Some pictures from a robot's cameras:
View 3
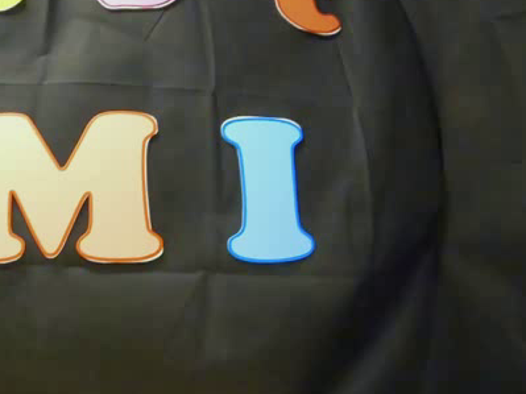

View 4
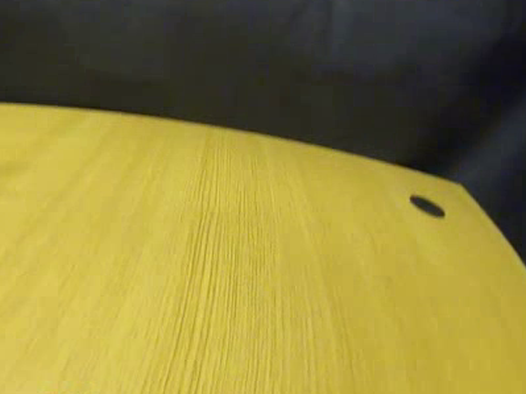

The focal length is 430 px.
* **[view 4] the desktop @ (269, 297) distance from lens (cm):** 34
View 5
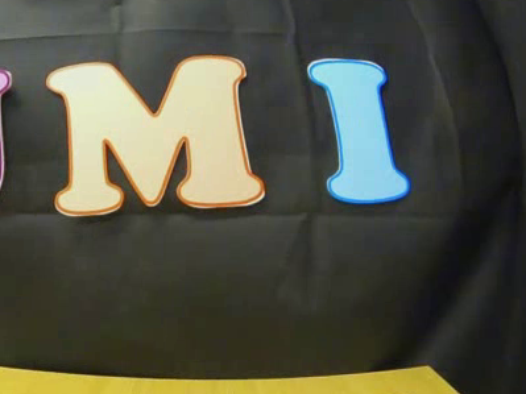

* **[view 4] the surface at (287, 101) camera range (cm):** 72
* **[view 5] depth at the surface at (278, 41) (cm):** 82
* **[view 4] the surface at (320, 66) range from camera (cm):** 70
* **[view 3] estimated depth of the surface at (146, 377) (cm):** 70
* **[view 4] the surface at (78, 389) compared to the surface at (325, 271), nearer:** surface at (78, 389)
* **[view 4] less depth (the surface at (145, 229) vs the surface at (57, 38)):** surface at (145, 229)
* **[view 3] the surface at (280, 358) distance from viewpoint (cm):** 80
